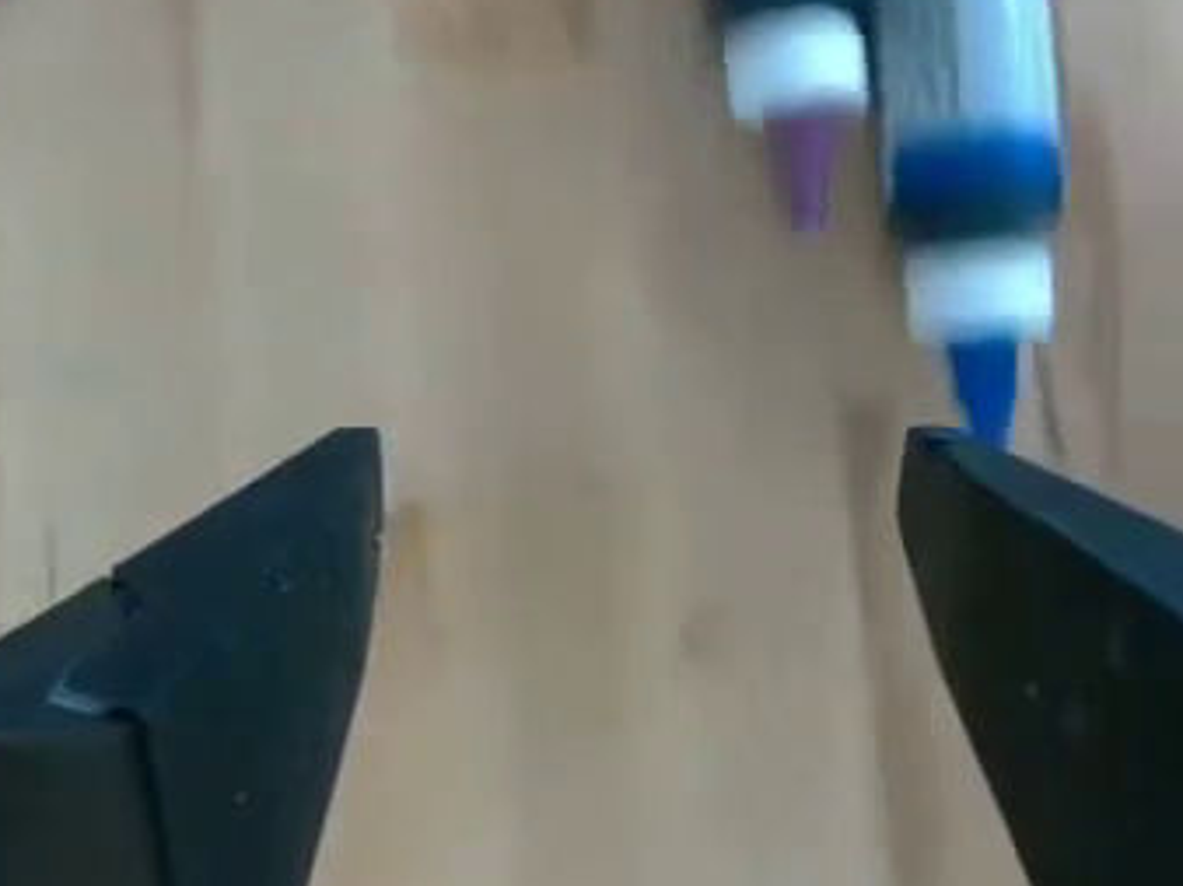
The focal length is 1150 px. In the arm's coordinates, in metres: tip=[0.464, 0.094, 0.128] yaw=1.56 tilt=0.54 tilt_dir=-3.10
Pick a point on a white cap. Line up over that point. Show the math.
White cap: pixel (981, 281)
Going straight down, the gripper lands at: (631, 503)
Error right in the image ≈ 0.069 m
Error up in the image ≈ 0.043 m
Image right, in the arm's axes = (cos(yaw), sin(yaw)) = (cos(1.56), sin(1.56)) = (0.011, 1.000)
Image up, in the arm's axes = (-sin(yaw), cos(yaw)) = (-1.000, 0.011)
Move = error right × image right + error up × image up = 0.069 × (0.011, 1.000) + 0.043 × (-1.000, 0.011) = (-0.042, 0.069) m
Goal = tip + move = (0.464, 0.094) + (-0.042, 0.069) = (0.422, 0.163) m
Length of the move = √((-0.042)² + 0.069²) = 0.081 m
Lined up before moving (within 0.02 m)? 0.081 ≥ 0.02, so no
